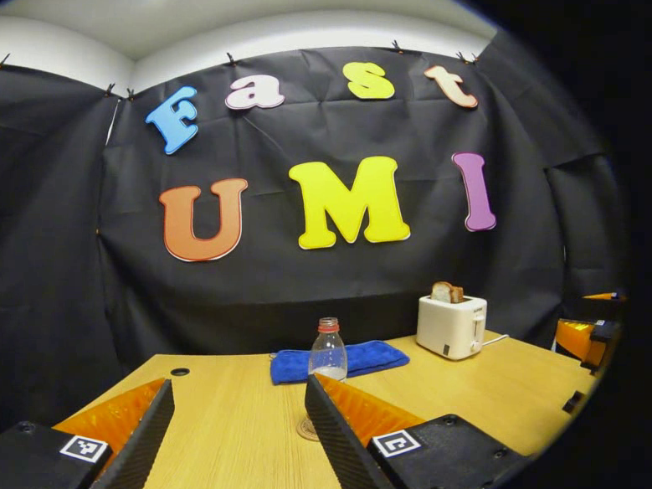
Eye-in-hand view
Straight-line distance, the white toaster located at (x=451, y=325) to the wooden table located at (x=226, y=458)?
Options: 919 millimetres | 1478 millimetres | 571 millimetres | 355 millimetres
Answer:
571 millimetres
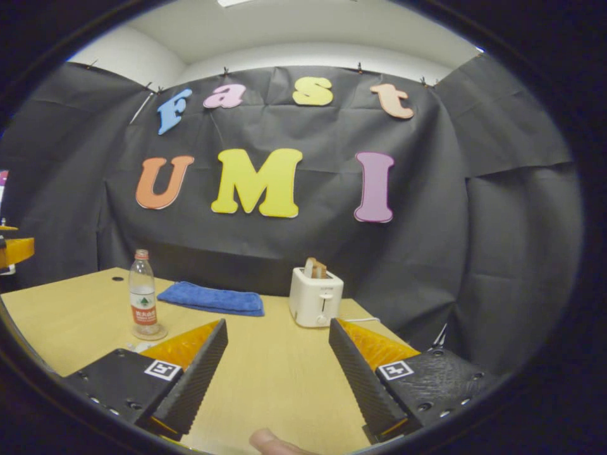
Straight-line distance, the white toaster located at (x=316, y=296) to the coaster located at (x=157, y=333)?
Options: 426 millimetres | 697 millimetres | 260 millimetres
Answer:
426 millimetres
